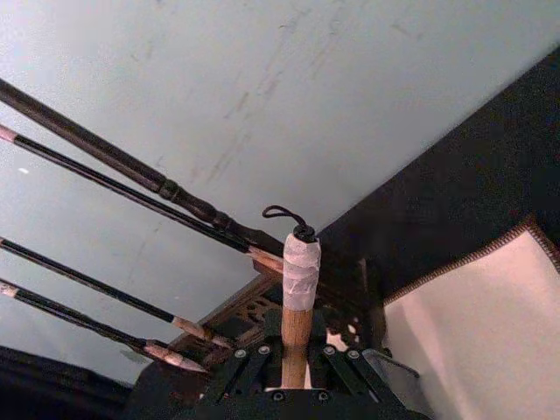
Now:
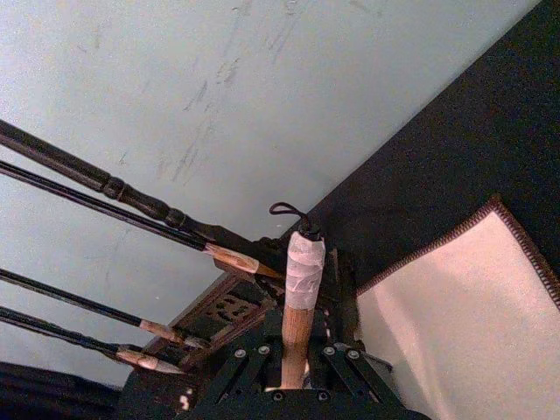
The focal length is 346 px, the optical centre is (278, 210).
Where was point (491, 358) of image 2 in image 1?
[522, 371]
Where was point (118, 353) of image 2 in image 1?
[146, 348]
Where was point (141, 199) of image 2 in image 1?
[192, 202]
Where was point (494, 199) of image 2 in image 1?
[528, 220]
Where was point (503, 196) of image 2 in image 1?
[537, 217]
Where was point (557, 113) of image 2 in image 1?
out of view
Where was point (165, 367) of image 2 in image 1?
[189, 365]
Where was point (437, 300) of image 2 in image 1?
[467, 313]
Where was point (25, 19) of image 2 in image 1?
[87, 29]
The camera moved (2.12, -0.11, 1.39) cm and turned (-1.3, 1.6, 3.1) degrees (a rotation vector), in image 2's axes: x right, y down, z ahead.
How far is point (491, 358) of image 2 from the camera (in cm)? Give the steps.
Same point in image 1: (522, 371)
Lens distortion: small
Without the rotation = (522, 371) rotated by (1.3, -1.6, -3.1) degrees = (513, 346)
Disparity in x = 513 - 491 = 22 px
Pixels from centre = 513 - 278 = 235 px
Depth = (focal length × move right - pixels from centre × move ahead) / disparity = (346 × 2.12 - 235 × 1.39) / 22 = (733.52 - 326.65) / 22 = 406.87 / 22 = 18.5 cm
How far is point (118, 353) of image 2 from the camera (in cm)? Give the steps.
Same point in image 1: (146, 348)
Lens distortion: small
Without the rotation = (146, 348) rotated by (1.3, -1.6, -3.1) degrees = (144, 348)
Disparity in x = 144 - 118 = 26 px
Pixels from centre = 144 - 278 = -134 px
Depth = (focal length × move right - pixels from centre × move ahead) / disparity = (346 × 2.12 - (-134) × 1.39) / 26 = (733.52 - (-186.26)) / 26 = 919.78 / 26 = 35.4 cm
